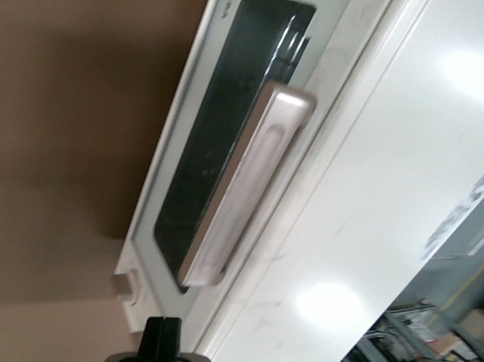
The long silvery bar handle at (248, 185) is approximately 26 mm in width.
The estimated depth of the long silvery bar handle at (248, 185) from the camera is 199 mm.
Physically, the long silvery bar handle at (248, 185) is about 132 mm in length.
